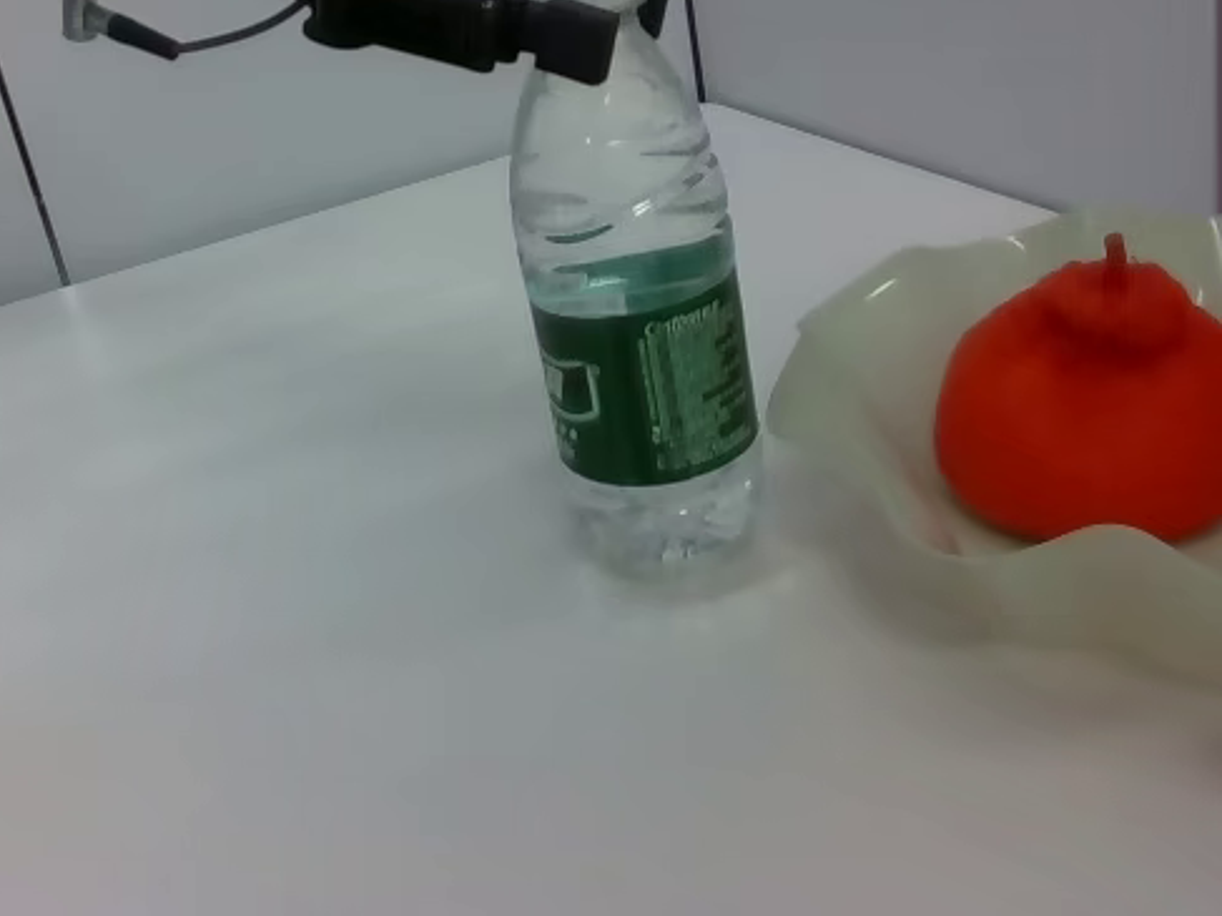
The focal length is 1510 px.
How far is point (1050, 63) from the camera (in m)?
0.636
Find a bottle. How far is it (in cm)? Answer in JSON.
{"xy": [616, 189], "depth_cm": 39.9}
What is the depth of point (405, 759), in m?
0.402
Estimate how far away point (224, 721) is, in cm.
43.3
